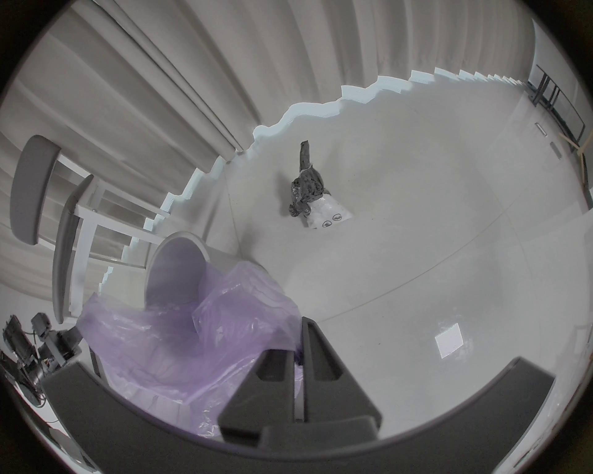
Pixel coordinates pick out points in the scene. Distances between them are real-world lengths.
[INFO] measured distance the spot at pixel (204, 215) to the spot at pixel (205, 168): 0.207 meters
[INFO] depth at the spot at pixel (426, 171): 0.361 meters
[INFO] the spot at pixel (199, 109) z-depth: 0.382 meters
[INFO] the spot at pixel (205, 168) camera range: 0.601 meters
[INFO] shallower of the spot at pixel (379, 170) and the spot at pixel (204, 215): the spot at pixel (379, 170)
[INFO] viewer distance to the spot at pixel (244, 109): 0.492 meters
